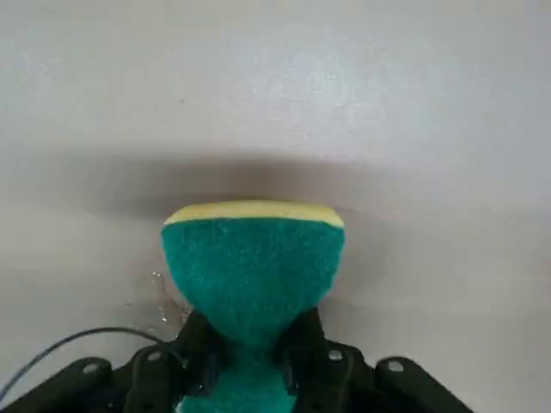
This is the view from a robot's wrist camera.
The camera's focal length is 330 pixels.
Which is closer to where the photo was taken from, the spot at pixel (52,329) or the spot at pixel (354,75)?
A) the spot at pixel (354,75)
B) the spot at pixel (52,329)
A
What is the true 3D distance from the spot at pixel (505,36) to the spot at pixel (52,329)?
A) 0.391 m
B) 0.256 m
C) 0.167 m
B
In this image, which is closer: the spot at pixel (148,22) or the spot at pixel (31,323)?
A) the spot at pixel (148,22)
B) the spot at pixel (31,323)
A
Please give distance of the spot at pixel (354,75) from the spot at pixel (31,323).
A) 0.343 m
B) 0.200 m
B
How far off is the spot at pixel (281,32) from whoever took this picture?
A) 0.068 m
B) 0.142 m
B
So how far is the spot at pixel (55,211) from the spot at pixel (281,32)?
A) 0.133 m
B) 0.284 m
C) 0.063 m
A
